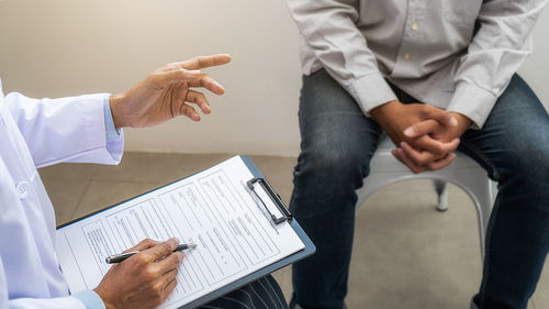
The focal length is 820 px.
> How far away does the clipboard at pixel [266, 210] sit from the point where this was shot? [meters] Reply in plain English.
Around 1.12 m.
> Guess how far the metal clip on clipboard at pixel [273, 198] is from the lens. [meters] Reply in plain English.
The camera is 1.12 m from the metal clip on clipboard at pixel [273, 198].
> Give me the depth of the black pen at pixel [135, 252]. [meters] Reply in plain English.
Approximately 1.05 m.
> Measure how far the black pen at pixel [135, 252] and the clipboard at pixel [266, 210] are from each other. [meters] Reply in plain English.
approx 0.19 m
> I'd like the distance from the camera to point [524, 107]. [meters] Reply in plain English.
About 1.33 m.
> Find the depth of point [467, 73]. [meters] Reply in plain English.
Approximately 1.35 m.
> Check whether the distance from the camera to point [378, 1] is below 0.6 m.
no
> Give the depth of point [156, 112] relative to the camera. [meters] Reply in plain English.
1.21 m.
